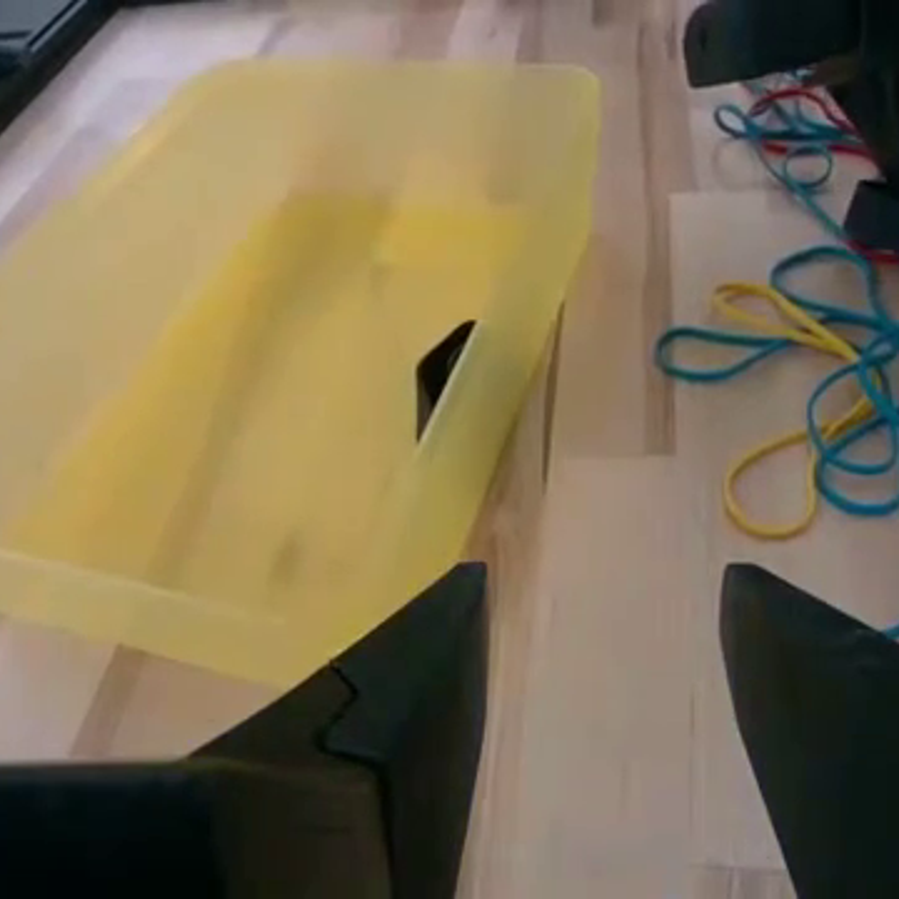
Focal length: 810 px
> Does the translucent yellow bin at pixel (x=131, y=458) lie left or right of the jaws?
left
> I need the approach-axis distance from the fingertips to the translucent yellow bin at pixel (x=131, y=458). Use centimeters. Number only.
19
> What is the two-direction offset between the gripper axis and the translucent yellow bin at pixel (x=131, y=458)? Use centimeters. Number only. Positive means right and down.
[-16, 5]
